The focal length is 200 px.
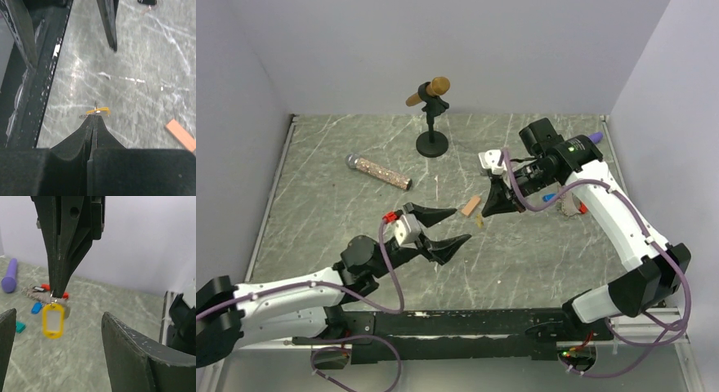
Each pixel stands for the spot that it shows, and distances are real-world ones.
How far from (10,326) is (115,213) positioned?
610 mm

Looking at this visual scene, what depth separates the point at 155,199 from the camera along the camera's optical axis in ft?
1.983

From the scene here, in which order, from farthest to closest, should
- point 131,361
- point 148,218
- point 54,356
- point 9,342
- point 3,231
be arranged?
point 3,231 → point 148,218 → point 54,356 → point 9,342 → point 131,361

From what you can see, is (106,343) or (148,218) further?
(148,218)

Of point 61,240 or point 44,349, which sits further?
point 44,349

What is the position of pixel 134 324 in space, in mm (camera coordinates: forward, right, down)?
(571, 95, 83)

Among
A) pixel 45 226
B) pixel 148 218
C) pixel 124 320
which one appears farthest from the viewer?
pixel 148 218

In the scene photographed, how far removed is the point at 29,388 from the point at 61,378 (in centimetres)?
6.5

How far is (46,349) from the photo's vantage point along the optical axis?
45.4cm

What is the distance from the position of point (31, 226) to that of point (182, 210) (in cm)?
52.7

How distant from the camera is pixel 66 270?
19.2 cm

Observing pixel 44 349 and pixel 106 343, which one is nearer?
pixel 106 343

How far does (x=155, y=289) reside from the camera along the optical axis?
74.5cm

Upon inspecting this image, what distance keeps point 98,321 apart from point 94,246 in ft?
0.989

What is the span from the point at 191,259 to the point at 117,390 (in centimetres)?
64.0

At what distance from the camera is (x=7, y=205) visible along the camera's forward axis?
2.469ft

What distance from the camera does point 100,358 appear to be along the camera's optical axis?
0.456 meters

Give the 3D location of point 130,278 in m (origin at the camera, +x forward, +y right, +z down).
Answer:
(0.751, 0.114, -0.055)

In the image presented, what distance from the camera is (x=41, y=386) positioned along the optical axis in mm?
378

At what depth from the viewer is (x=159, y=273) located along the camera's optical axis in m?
0.713

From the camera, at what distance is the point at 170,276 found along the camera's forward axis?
0.709 meters

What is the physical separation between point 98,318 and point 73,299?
4.50 inches

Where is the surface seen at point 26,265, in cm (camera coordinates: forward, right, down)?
(79.5, -29.5, -11.8)
